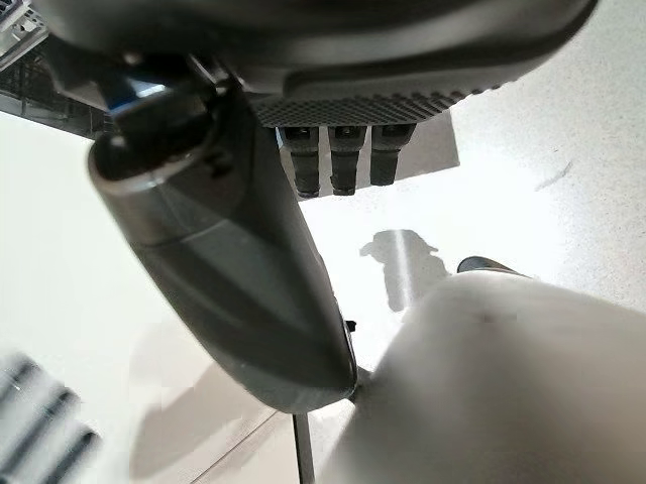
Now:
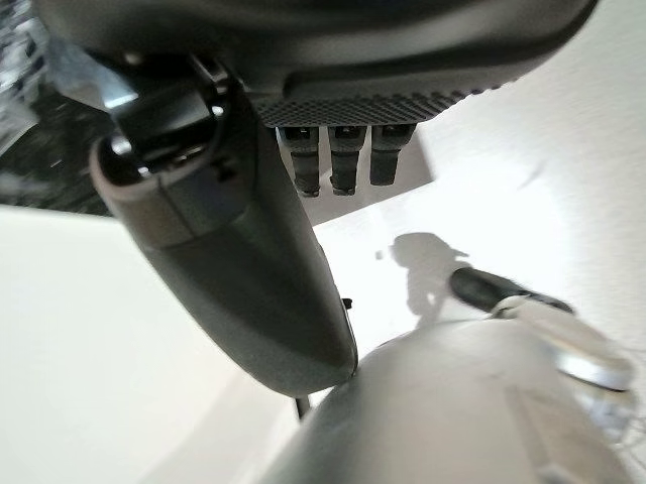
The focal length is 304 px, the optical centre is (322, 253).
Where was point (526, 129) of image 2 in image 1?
[560, 125]
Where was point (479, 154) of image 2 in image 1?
[508, 146]
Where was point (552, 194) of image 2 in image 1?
[576, 195]
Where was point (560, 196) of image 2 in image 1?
[584, 198]
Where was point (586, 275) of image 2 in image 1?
[597, 281]
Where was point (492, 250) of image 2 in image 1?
[506, 246]
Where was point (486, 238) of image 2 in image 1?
[502, 233]
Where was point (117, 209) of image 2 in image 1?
on the gripper
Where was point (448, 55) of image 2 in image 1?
on the gripper
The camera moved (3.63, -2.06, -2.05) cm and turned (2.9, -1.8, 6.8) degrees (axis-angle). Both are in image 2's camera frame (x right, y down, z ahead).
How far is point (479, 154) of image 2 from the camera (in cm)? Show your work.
Match in image 1: (508, 146)
Lens distortion: small
Without the rotation = (508, 146) rotated by (-2.9, 1.8, -6.8) degrees = (505, 139)
Parallax in x = 505 - 479 = 26 px
Pixels from centre = 505 - 322 = 183 px
Depth = (focal length × move right - pixels from centre × move ahead) / parallax = (304 × 3.63 - 183 × (-2.05)) / 26 = (1103.52 - (-375.15)) / 26 = 1478.67 / 26 = 56.9 cm
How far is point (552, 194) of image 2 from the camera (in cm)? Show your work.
Match in image 1: (576, 195)
Lens distortion: small
Without the rotation = (576, 195) rotated by (-2.9, 1.8, -6.8) degrees = (582, 179)
Parallax in x = 582 - 552 = 30 px
Pixels from centre = 582 - 322 = 260 px
Depth = (focal length × move right - pixels from centre × move ahead) / parallax = (304 × 3.63 - 260 × (-2.05)) / 30 = (1103.52 - (-533)) / 30 = 1636.52 / 30 = 54.6 cm
